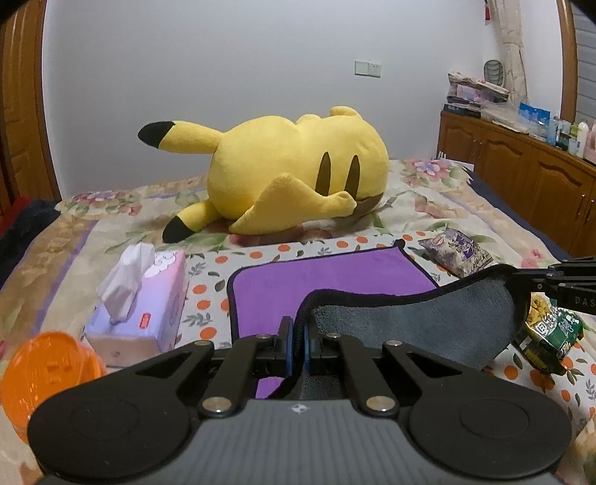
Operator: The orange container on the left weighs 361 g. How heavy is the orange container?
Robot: 361 g
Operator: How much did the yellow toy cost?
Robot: I can't tell its price from the photo.
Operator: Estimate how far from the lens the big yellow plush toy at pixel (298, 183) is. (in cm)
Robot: 43.5 centimetres
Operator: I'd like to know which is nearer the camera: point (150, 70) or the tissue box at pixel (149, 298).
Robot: the tissue box at pixel (149, 298)
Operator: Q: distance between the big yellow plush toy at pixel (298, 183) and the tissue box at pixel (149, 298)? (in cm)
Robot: 28.3 centimetres
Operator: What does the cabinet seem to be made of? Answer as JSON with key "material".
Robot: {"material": "wood"}
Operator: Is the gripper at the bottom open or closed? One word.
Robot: Closed
